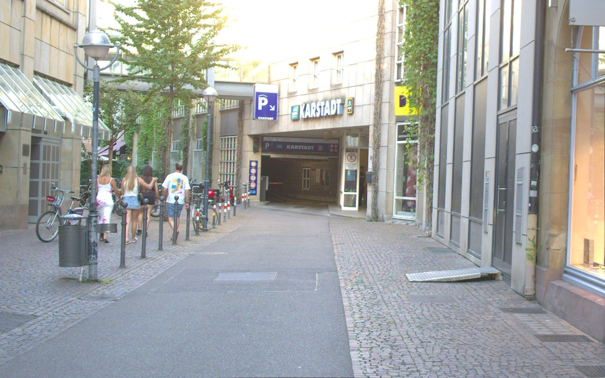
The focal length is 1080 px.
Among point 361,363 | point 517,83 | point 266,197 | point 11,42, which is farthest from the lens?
point 266,197

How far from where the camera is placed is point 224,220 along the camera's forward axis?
3168cm

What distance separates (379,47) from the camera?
122 feet

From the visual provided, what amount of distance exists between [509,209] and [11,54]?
13331 mm

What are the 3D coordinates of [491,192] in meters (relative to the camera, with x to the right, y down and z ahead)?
(3.05, 0.12, 17.24)

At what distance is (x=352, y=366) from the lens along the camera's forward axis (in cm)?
853

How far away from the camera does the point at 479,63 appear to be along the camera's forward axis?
65.1 ft

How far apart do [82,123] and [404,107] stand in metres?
12.8

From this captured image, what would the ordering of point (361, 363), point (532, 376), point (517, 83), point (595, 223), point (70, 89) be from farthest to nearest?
point (70, 89) → point (517, 83) → point (595, 223) → point (361, 363) → point (532, 376)

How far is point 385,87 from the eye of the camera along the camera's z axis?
36.4m

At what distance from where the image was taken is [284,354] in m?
9.12

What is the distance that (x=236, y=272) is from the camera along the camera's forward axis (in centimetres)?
1665

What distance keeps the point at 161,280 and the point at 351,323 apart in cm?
549

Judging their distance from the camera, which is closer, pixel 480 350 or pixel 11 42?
pixel 480 350

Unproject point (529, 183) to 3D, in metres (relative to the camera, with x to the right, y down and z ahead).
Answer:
(2.90, -0.02, 13.69)

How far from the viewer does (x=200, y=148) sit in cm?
5990

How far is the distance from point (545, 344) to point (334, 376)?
2.61 metres

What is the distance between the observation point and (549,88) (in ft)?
42.7

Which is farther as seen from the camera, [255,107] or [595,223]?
[255,107]

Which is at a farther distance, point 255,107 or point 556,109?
point 255,107

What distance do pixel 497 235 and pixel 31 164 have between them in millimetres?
13360

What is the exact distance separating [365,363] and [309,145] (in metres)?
41.8

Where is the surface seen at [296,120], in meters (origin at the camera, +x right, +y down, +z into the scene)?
(-0.15, -2.68, 45.01)
